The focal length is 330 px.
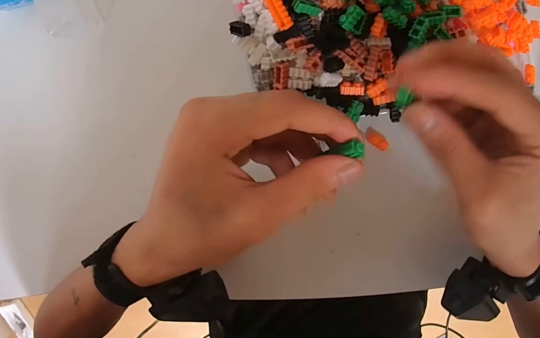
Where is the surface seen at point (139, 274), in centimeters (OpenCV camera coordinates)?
(-7.4, 5.8, 16.8)

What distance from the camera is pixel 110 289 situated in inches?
7.04

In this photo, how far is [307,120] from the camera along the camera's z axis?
144 millimetres

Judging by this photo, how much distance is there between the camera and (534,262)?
14.6 centimetres

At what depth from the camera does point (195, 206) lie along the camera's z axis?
0.142 metres

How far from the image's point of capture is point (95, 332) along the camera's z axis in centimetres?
23.8

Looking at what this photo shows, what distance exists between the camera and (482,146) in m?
0.161

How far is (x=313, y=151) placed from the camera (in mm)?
176

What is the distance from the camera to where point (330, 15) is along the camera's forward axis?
0.544 ft

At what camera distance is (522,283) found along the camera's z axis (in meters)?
0.162

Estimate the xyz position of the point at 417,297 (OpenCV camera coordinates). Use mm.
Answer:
(190, 164, 370)

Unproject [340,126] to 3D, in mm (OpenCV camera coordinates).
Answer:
(33, -20, 149)
